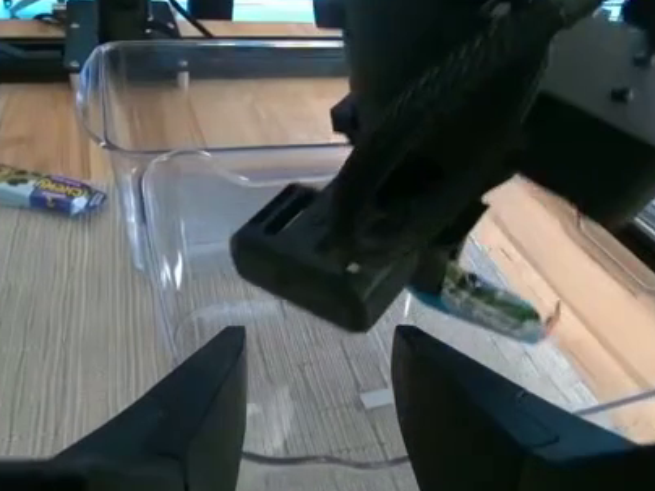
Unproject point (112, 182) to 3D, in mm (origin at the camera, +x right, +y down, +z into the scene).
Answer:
(-172, -51, 406)

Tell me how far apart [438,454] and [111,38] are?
0.56m

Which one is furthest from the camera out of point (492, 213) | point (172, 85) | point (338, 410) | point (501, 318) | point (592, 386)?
point (172, 85)

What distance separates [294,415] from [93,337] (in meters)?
0.12

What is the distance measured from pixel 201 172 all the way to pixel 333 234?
0.506 feet

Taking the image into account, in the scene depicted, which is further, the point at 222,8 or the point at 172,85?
the point at 222,8

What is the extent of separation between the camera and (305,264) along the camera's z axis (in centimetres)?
15.1

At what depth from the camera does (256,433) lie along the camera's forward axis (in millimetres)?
264

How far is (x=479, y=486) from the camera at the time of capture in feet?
0.23

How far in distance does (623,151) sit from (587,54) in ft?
0.10

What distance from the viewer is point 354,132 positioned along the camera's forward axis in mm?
197

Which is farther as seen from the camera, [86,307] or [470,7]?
[86,307]

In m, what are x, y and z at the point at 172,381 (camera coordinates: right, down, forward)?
(-0.023, 0.021, 0.077)

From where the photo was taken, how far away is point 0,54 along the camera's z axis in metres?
0.49

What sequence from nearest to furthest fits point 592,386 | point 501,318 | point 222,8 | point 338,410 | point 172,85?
point 501,318, point 338,410, point 592,386, point 172,85, point 222,8

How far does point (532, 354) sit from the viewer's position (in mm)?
341

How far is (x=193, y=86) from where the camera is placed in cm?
55.4

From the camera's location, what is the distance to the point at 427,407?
8.6 cm

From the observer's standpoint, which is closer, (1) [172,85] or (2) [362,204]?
(2) [362,204]

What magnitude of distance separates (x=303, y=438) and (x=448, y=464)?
20.1cm

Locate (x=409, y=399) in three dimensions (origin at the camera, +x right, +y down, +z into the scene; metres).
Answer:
(0.014, 0.027, 0.094)

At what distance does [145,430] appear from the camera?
0.06 m

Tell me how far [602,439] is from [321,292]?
0.10 metres
